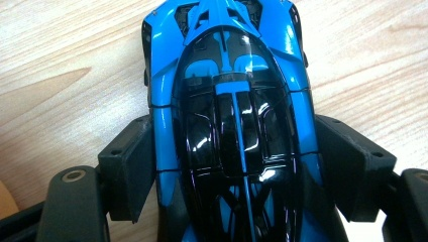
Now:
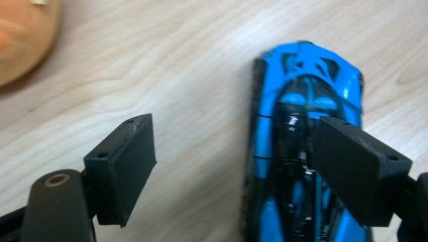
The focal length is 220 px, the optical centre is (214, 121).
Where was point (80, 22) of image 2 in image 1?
out of view
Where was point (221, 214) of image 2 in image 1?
out of view
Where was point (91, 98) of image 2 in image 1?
out of view
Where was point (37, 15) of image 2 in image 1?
out of view
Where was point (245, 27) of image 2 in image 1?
out of view
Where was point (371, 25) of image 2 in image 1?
out of view
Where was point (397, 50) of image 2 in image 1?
out of view
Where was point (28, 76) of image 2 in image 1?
out of view
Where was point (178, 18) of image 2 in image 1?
out of view
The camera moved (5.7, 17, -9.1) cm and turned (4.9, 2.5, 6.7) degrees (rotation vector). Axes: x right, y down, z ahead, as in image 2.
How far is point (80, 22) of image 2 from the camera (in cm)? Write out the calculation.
Match in image 1: out of view, so can't triangulate
Depth ≈ 17.6 cm
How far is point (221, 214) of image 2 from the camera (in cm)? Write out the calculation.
Match in image 1: out of view, so can't triangulate
Depth ≈ 13.9 cm
